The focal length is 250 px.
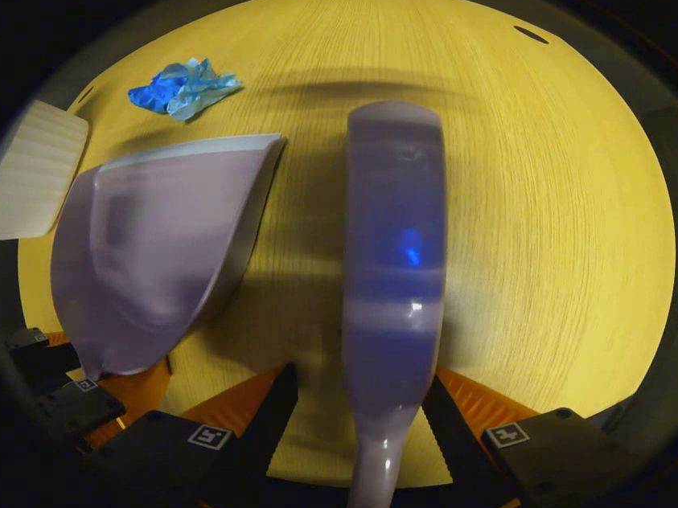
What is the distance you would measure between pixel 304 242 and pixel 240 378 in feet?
0.413

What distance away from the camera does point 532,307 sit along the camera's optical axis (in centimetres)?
12.3

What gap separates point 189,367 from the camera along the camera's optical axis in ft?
0.520

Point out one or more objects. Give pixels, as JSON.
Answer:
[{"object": "broom", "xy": [393, 250]}]

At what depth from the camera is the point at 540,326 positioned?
0.394 ft

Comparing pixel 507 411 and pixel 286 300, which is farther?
pixel 286 300

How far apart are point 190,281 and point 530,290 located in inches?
9.48

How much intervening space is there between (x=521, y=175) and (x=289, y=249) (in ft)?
0.572

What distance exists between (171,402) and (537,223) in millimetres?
395

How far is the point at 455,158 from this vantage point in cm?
13.4

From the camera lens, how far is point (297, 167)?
147mm

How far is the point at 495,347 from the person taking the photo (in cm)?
12.6

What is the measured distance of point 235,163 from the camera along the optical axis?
0.152m

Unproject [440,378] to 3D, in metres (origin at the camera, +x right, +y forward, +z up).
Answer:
(0.055, 0.107, -0.075)

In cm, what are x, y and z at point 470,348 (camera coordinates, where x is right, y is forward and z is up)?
(8.5, 12.9, -6.7)

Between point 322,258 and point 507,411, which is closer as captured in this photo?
point 507,411

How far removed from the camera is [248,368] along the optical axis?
149 mm
